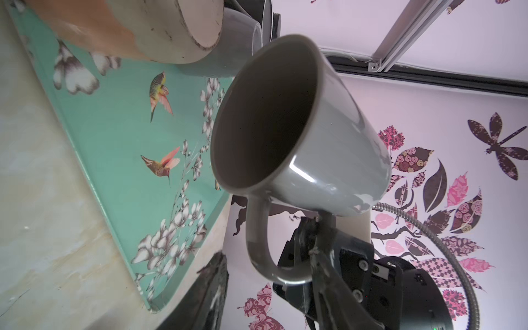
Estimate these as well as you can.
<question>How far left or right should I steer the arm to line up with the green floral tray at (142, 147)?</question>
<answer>left by 141 mm</answer>
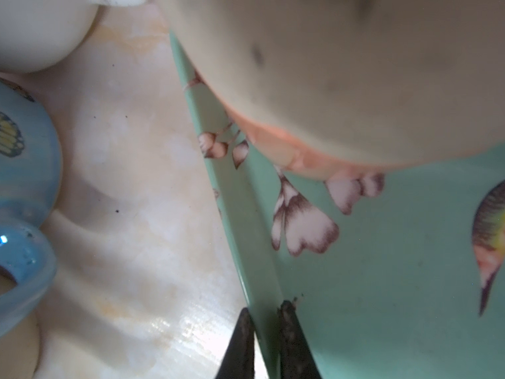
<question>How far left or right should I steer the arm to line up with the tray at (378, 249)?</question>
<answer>right by 50 mm</answer>
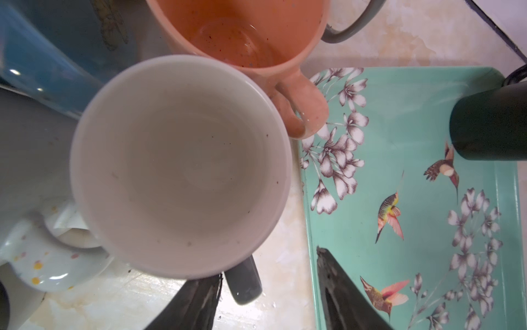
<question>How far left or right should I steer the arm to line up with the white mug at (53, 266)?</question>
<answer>left by 84 mm</answer>
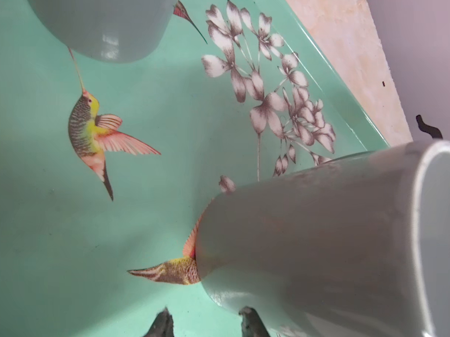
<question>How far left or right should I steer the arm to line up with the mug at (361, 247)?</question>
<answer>right by 46 mm</answer>
